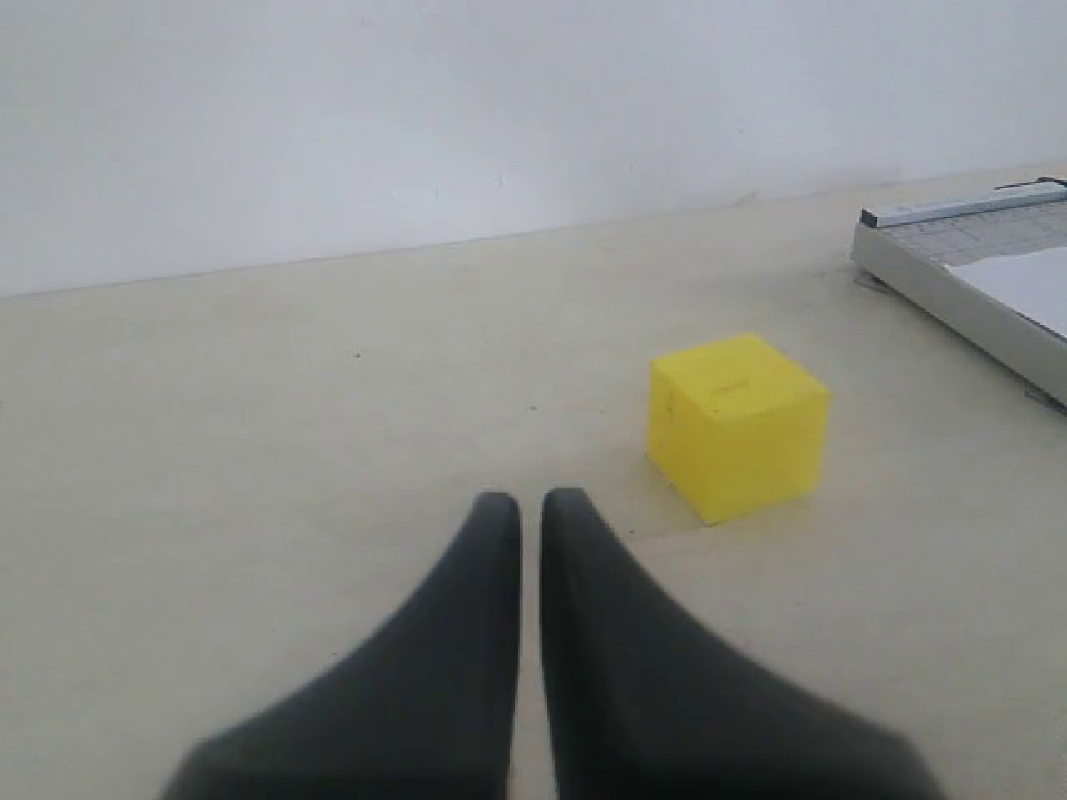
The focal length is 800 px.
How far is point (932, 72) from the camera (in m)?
0.694
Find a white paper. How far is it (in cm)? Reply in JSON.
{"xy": [1027, 282], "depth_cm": 50.2}
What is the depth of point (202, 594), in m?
0.356
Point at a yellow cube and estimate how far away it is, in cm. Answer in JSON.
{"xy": [736, 412], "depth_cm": 36.2}
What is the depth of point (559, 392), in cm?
47.8
